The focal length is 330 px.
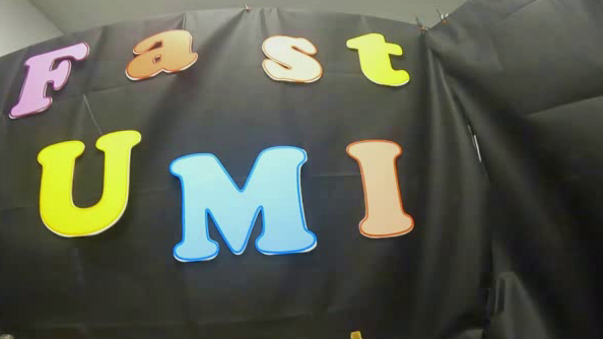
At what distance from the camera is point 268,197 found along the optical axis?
77.0 centimetres

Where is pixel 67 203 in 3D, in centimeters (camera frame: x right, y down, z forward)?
(-56.0, 5.5, 63.6)

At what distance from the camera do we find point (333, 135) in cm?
88.4

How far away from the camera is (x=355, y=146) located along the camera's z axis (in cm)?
87.3

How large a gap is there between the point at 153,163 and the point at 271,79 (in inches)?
16.78

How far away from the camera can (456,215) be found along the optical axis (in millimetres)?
828

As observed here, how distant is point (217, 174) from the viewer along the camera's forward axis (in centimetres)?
76.7

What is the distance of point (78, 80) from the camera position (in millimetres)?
761

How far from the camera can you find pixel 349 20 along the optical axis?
3.739ft

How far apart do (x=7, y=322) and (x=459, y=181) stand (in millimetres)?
1339

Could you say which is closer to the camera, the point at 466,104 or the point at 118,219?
the point at 118,219

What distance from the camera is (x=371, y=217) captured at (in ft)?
2.637

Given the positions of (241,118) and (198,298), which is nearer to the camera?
(198,298)

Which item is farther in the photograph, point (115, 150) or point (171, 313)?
point (115, 150)

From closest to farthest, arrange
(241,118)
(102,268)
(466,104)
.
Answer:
(102,268) < (241,118) < (466,104)

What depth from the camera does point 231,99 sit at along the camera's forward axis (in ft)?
2.818

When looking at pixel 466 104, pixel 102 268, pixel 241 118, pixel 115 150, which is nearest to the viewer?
pixel 102 268

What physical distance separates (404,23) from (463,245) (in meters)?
1.022

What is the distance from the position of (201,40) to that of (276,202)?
0.635 meters

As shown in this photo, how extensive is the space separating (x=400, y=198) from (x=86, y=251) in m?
0.816

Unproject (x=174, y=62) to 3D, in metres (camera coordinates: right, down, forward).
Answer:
(-0.350, -0.380, 0.860)

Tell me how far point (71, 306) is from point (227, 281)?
16.12 inches

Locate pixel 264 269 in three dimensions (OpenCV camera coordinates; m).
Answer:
(-0.084, 0.259, 0.705)
